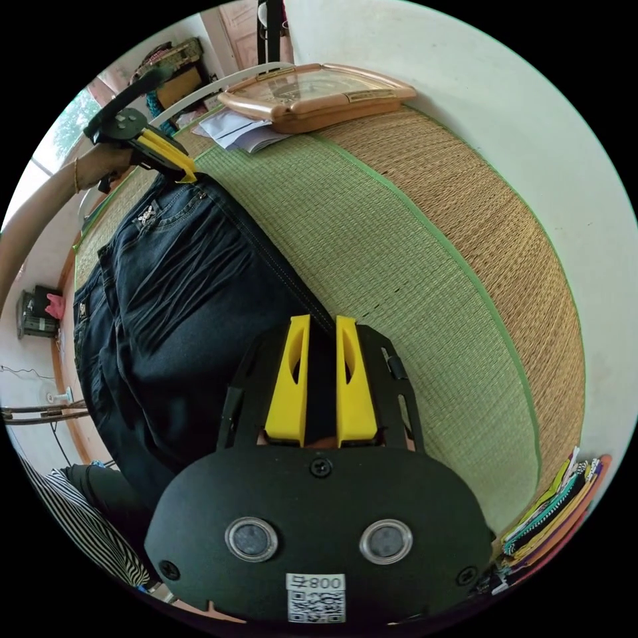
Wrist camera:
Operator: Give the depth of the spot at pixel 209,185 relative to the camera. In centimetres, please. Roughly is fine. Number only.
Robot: 26
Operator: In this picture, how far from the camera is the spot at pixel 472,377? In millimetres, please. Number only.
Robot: 223
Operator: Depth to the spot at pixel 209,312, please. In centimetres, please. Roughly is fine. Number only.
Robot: 24
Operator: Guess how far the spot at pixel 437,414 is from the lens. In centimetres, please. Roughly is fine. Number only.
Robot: 22
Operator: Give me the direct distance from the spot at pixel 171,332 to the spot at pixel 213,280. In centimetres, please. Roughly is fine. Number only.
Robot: 11
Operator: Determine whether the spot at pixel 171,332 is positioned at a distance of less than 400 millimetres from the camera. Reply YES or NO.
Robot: YES
